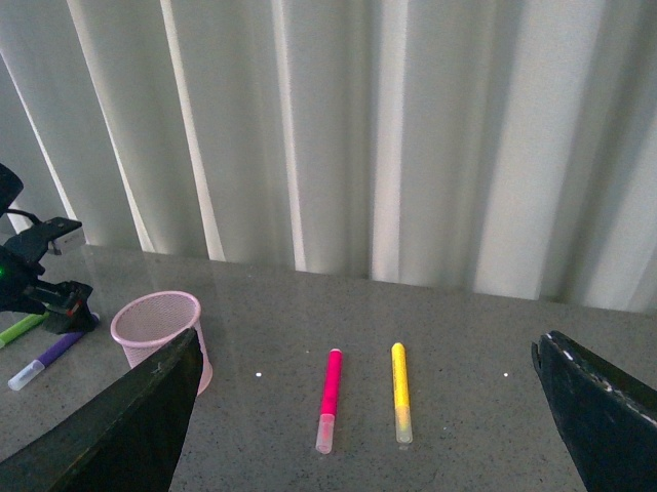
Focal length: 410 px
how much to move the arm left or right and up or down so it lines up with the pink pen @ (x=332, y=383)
0.5 centimetres left / 28.9 centimetres down.

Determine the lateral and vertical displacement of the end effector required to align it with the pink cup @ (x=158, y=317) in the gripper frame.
20.9 centimetres left / 23.8 centimetres down.

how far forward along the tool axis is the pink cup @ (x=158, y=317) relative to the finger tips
Approx. 30.0 centimetres.

